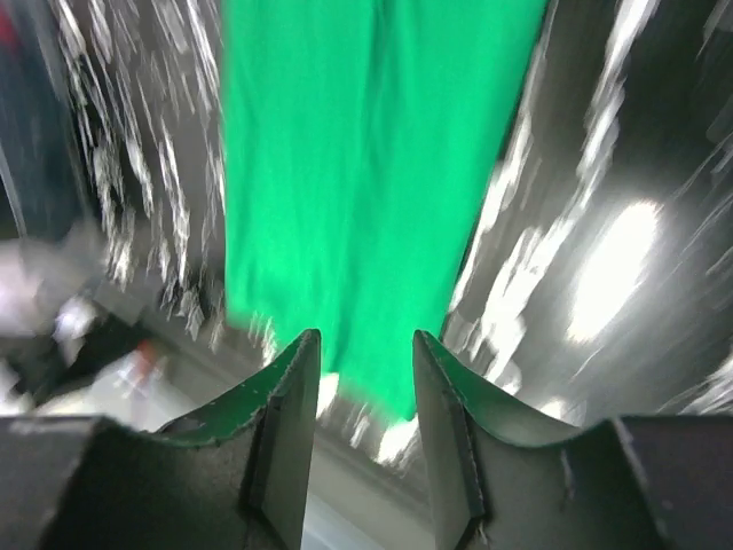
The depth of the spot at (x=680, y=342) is 22.5 cm.
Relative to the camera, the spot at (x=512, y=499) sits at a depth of 5.4 cm.
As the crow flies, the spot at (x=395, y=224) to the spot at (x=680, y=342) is 17.1 cm.
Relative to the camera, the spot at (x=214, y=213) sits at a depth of 40.8 cm.
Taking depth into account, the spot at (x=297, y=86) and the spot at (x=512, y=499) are 29.4 cm apart.
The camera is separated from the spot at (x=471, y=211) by 26.2 cm.
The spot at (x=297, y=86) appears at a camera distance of 29.5 cm.
